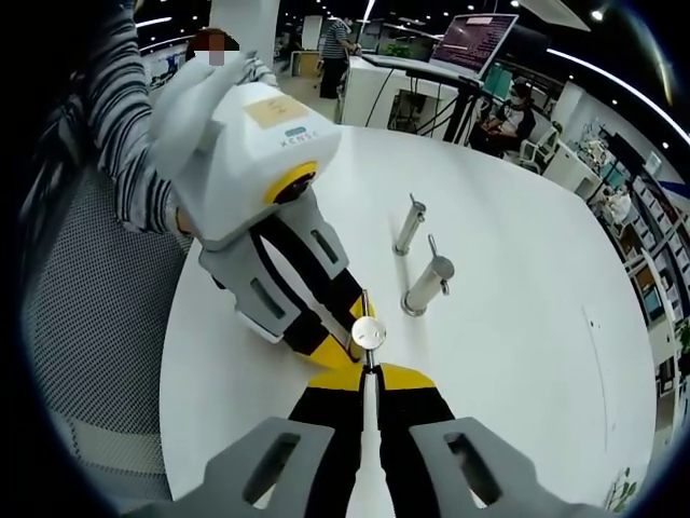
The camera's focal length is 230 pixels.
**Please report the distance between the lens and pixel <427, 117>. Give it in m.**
1.85 meters

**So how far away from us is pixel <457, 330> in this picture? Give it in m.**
0.20 meters

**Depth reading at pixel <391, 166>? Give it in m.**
0.35 meters

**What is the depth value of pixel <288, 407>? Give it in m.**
0.14 meters

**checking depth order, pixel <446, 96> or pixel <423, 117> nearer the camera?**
pixel <446, 96>

